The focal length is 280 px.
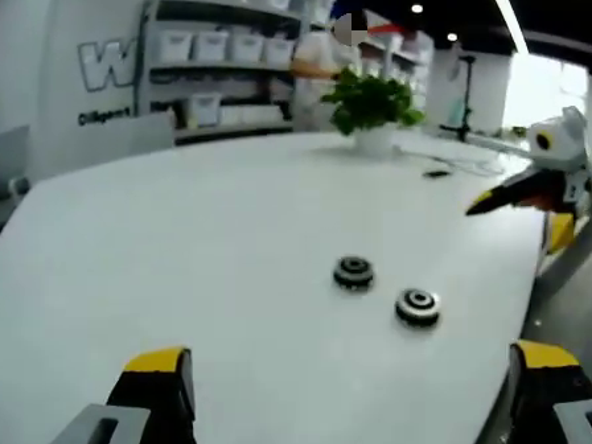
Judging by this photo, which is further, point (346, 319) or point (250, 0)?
point (250, 0)

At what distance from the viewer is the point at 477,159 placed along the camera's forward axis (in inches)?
41.64

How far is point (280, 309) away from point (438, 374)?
0.149m

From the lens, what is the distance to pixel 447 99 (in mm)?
3972

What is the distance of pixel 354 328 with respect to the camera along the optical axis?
228 mm

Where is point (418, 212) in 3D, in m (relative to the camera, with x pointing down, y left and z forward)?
(-0.018, -0.218, 0.470)

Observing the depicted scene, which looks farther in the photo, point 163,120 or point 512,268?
point 163,120

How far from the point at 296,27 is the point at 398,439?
306.5 cm

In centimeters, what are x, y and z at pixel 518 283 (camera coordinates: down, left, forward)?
(8.0, -27.2, 26.2)

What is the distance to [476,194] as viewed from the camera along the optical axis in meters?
0.578

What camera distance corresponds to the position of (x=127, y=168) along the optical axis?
30.34 inches

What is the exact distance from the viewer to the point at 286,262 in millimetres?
326

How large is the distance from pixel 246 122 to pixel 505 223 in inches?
98.18

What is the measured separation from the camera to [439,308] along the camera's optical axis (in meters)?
0.220

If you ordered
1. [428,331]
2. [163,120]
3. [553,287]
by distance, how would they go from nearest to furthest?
[428,331]
[553,287]
[163,120]

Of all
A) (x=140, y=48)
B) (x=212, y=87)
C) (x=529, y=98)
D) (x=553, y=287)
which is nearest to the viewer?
(x=553, y=287)

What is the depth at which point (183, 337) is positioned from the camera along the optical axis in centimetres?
21.5

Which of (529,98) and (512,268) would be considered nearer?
(512,268)

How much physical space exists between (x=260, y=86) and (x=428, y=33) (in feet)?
10.989

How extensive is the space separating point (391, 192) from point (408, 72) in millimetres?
4096

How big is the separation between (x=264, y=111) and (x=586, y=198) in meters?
2.750

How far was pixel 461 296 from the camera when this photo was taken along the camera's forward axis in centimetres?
25.5

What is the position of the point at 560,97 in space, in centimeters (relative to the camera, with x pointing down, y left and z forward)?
(-210.5, -421.1, 268.7)
